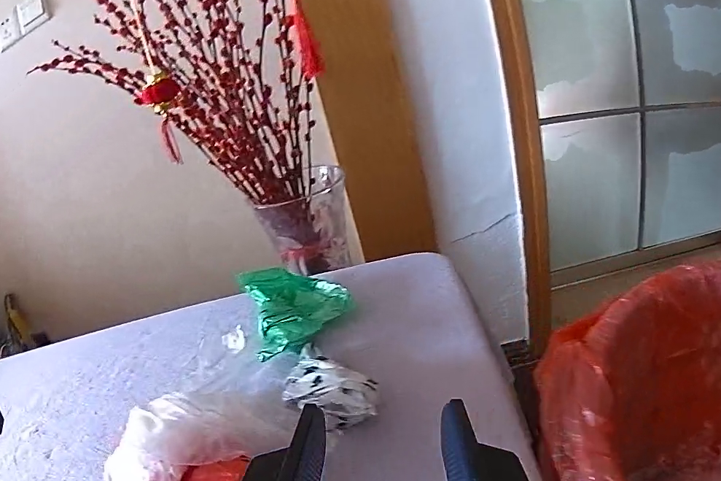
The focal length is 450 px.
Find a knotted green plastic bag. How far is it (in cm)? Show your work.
Location: (297, 306)
Opposite edges: (258, 315), (349, 292)
Apparent size = √((349 - 258)² + (315 - 292)²) = 94 px
Real size ≈ 7.4 cm
Depth = focal length × real size / apparent size = 450 × 7.4 / 94 = 35.4 cm
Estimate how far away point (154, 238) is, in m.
0.915
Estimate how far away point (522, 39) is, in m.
0.736
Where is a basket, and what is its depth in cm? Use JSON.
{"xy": [719, 352], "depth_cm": 29.4}
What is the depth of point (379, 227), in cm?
92.7
